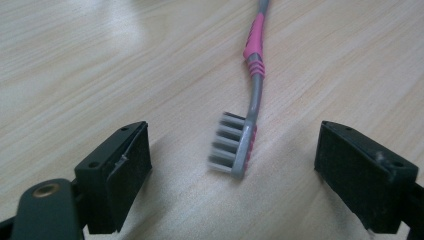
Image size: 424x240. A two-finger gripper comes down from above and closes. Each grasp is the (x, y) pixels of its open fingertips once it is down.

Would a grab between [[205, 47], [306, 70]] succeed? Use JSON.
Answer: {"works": true}

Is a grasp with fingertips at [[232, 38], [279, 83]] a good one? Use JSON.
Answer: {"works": false, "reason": "slips"}

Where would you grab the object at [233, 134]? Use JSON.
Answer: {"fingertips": [[226, 81], [284, 89]]}

